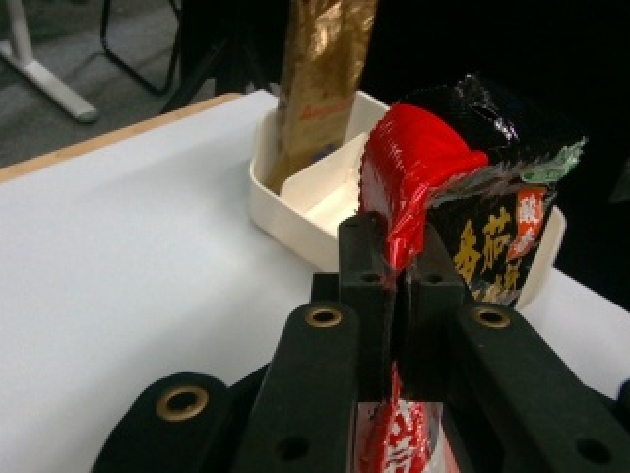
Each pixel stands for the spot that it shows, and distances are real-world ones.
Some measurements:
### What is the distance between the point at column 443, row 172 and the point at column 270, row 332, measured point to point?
A string stretched from the point at column 443, row 172 to the point at column 270, row 332 would measure 23.6 cm.

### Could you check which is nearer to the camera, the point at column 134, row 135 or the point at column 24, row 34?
Between the point at column 134, row 135 and the point at column 24, row 34, the one closer to the camera is the point at column 134, row 135.

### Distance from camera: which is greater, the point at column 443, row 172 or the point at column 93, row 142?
Of the two, the point at column 443, row 172 and the point at column 93, row 142, the farther is the point at column 93, row 142.

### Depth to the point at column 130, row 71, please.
The point at column 130, row 71 sits 167.0 cm from the camera.

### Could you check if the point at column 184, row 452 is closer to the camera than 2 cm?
No.

